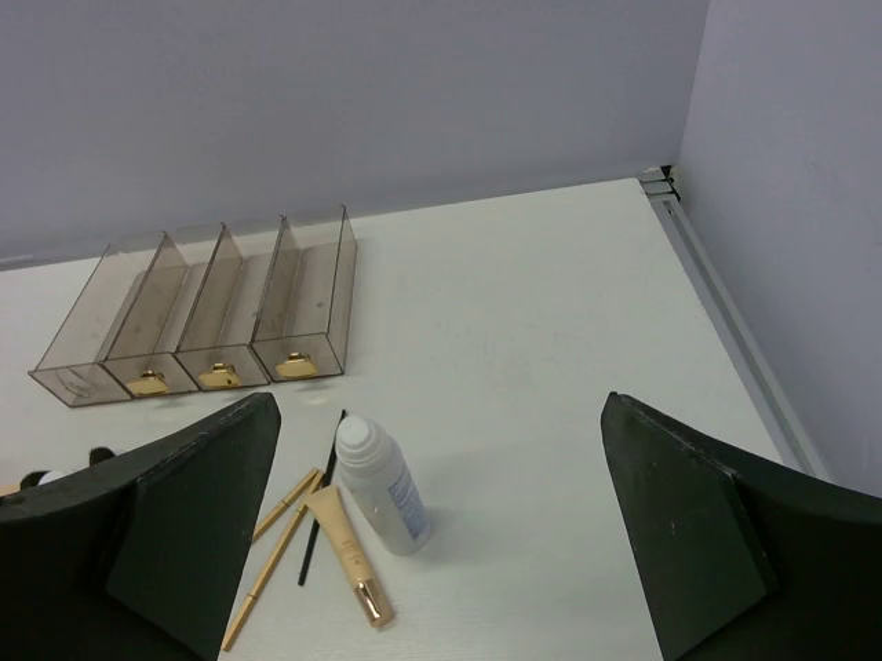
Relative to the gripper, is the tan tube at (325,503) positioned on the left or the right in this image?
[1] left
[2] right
1
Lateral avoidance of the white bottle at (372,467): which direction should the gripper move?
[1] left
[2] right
2
